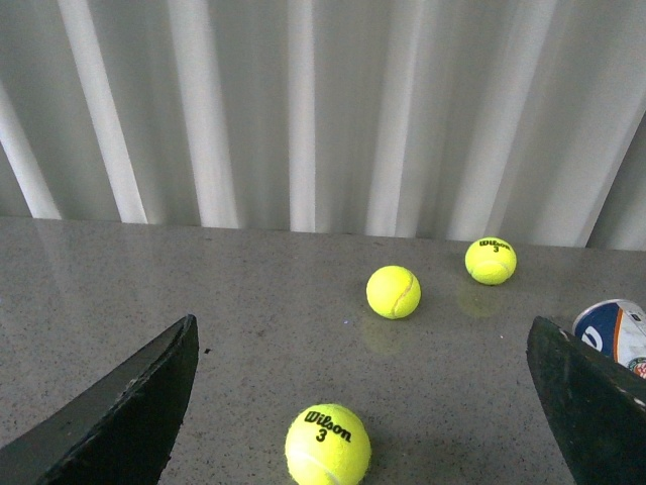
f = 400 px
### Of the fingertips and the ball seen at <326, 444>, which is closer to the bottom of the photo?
the ball seen at <326, 444>

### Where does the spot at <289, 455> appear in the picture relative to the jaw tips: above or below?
below

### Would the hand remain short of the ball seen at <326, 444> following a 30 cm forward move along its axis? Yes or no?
no

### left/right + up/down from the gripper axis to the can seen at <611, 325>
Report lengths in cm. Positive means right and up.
(25.8, -17.7)

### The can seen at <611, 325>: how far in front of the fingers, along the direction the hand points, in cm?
20.6

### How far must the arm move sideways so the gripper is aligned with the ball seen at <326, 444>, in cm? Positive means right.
-0.6

